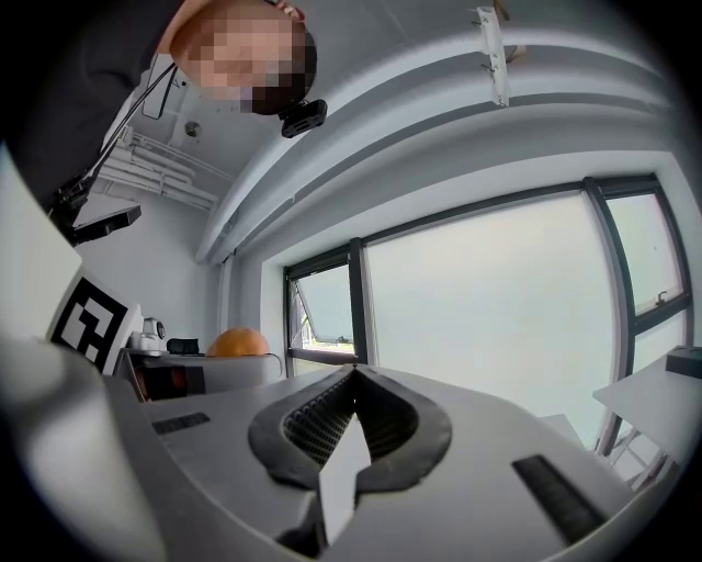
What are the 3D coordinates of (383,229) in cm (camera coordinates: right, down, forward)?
(20.0, -34.0, 106.5)

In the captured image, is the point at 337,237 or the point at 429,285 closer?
the point at 429,285

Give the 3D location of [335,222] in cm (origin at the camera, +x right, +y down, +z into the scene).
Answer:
(-10.9, -35.3, 95.9)

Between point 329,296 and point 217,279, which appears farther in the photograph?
point 217,279

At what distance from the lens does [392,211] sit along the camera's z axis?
861 mm

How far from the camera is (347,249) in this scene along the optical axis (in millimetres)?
1236

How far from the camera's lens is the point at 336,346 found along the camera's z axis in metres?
1.529

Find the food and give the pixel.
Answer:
(237, 343)

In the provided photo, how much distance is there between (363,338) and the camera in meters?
1.041

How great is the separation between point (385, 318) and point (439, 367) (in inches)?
17.64

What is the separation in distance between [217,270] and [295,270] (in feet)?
4.241

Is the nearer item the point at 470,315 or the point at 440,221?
the point at 470,315

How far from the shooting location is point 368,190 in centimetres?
84.7

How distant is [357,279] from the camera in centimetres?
112.9

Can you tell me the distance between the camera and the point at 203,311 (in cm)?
165.2

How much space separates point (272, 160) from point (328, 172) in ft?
1.085

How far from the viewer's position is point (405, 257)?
104.4 cm

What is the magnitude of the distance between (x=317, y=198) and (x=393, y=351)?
1.135m
